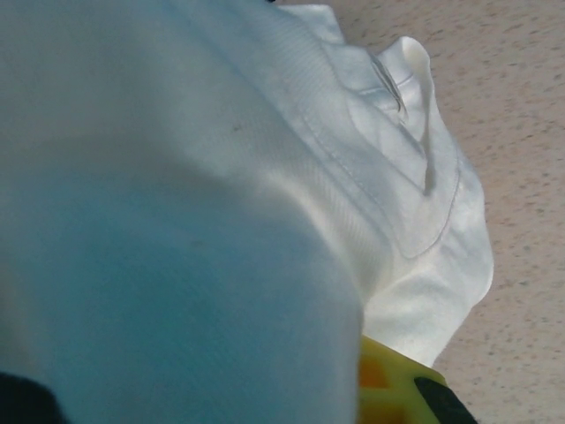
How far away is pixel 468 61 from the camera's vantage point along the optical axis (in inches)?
10.82

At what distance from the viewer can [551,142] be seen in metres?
0.249

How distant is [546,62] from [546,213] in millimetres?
114

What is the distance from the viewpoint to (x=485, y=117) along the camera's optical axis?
26.6 centimetres

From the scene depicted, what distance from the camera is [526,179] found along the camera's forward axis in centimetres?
25.2

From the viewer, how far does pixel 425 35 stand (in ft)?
0.948

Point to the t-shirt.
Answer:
[265,177]

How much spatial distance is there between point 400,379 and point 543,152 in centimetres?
26.4

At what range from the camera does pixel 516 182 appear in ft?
0.833

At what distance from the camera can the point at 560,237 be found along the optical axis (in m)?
0.241

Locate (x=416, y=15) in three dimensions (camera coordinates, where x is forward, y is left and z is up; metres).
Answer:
(0.294, -0.116, 0.169)

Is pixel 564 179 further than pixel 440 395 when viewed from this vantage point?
Yes

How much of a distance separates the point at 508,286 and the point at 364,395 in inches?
9.65

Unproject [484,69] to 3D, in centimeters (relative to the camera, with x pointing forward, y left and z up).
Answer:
(27.0, -16.0, 11.3)

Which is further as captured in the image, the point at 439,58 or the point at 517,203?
the point at 439,58

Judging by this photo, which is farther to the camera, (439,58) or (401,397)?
(439,58)

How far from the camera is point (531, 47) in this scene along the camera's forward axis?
0.852ft

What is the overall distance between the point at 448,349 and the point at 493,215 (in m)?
0.107
